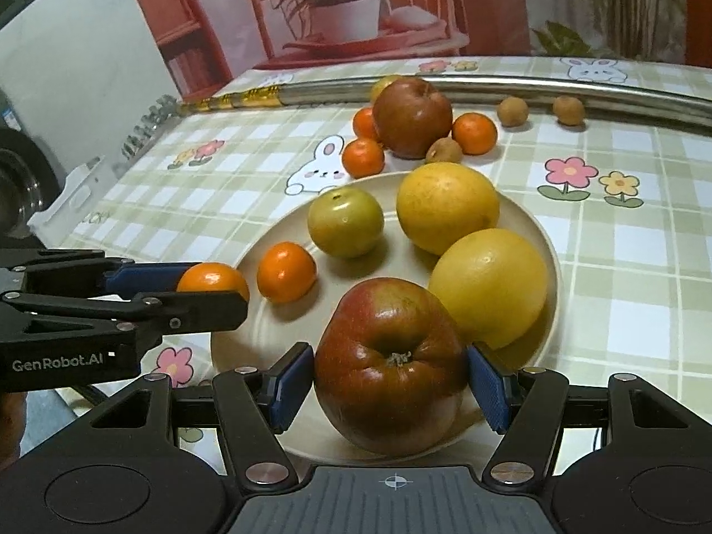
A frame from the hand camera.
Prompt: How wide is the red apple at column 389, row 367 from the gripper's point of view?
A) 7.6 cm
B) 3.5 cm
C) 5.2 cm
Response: C

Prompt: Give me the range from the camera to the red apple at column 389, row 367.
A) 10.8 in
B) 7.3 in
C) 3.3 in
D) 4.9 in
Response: D

